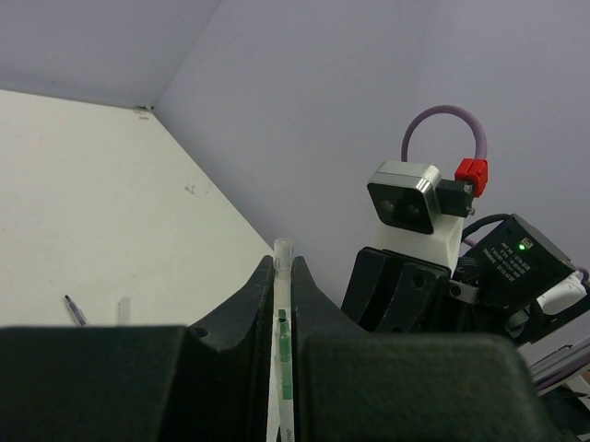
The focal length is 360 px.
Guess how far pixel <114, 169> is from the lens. It's 63.6 centimetres away.
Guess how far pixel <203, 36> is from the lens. It's 85.7 centimetres away.
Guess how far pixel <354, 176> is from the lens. It's 77.2 centimetres away.
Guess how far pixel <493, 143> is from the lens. It's 66.1 centimetres away.
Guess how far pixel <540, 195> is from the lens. It's 64.5 centimetres away.
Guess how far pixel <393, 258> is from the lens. It's 23.0 centimetres away.
